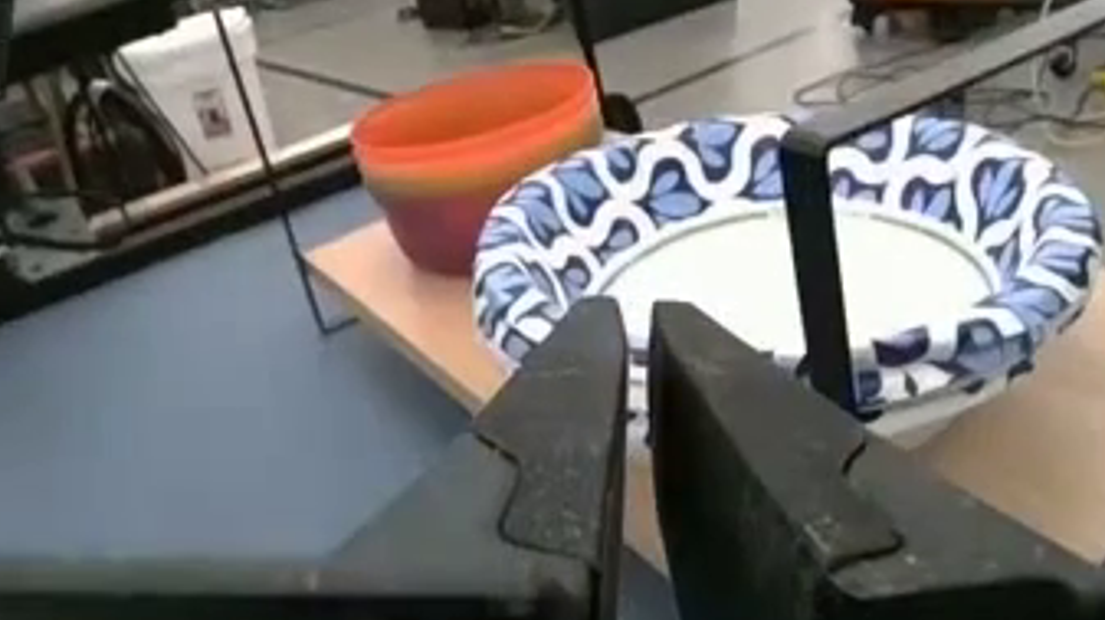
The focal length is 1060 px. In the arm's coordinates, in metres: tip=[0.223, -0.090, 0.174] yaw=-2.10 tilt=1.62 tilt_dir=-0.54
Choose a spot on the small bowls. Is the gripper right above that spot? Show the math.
Small bowls: pixel (477, 152)
Spot straight below the gripper: below the image
Error right in the image ≈ -0.057 m
Error up in the image ≈ 0.366 m
Image right, in the arm's axes = (cos(yaw), sin(yaw)) = (cos(-2.10), sin(-2.10)) = (-0.505, -0.863)
Image up, in the arm's axes = (-sin(yaw), cos(yaw)) = (0.863, -0.505)
Move = error right × image right + error up × image up = -0.057 × (-0.505, -0.863) + 0.366 × (0.863, -0.505) = (0.345, -0.136) m
New position = tip + move = (0.223, -0.090) + (0.345, -0.136) = (0.568, -0.226) m
Length of the move = √(0.345² + (-0.136)²) = 0.371 m
Lined up (within 0.02 m)? 0.371 ≥ 0.02, so no
